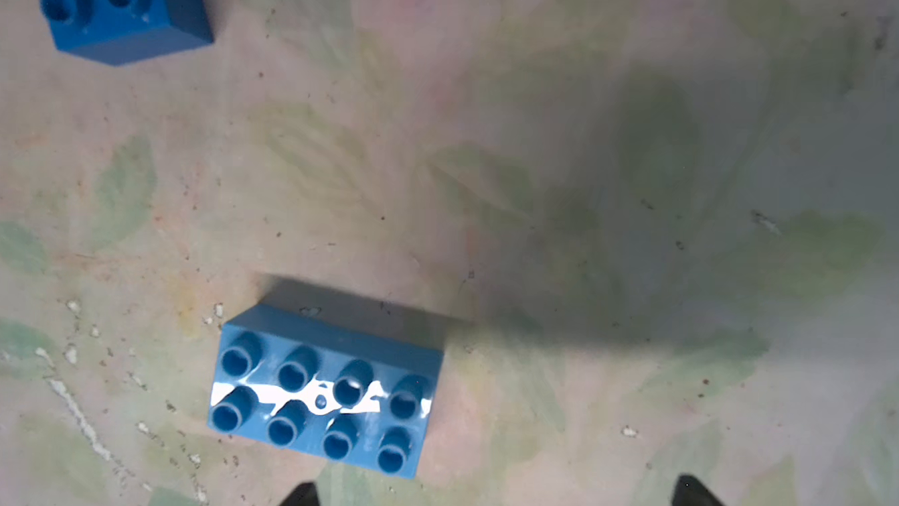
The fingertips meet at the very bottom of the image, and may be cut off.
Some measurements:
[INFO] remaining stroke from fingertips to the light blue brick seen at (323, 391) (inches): 1.5
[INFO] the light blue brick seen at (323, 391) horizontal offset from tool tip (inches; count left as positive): +1.9
